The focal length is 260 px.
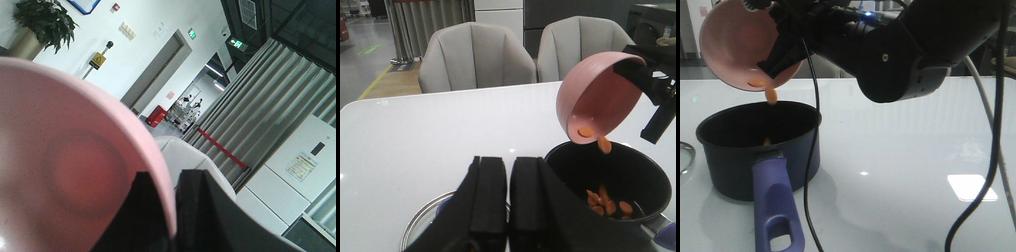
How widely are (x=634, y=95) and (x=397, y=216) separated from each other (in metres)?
0.42

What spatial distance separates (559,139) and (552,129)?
0.163 feet

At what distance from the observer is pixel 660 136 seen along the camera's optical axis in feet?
1.09

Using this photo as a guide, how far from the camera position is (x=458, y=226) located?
6.8cm

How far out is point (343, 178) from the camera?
0.52 m

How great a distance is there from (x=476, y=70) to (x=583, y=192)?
2.758 feet

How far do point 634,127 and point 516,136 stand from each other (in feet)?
0.96

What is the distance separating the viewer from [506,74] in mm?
1143

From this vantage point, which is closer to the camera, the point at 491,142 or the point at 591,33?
the point at 491,142

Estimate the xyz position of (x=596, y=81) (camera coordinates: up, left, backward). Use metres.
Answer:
(0.050, -0.130, -0.384)

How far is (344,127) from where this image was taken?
69.8cm

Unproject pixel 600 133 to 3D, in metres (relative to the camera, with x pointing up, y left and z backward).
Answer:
(-0.027, -0.138, -0.391)

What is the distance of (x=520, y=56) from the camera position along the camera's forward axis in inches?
43.29

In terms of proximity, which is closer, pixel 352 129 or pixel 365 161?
pixel 365 161

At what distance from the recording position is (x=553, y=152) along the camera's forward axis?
41.7 cm

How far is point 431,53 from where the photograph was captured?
1059 mm

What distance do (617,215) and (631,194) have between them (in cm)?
4.4

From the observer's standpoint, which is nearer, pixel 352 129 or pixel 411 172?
pixel 411 172

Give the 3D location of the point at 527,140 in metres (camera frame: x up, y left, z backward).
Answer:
(-0.059, -0.046, -0.611)

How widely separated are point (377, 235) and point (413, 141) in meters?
0.26

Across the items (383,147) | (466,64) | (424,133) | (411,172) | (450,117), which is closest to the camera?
(411,172)

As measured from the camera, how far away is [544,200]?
84mm

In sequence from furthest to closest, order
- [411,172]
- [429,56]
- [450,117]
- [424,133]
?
[429,56]
[450,117]
[424,133]
[411,172]
